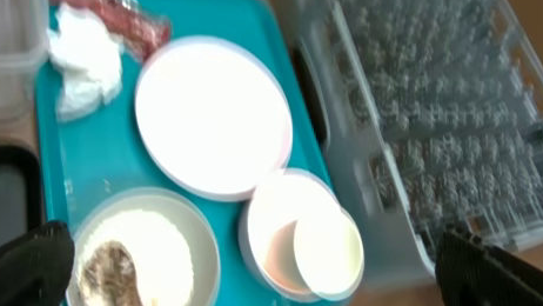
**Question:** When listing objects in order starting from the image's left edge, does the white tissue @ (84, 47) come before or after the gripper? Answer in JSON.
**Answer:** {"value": "before"}

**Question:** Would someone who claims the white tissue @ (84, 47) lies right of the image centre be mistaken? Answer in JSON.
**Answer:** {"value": "yes"}

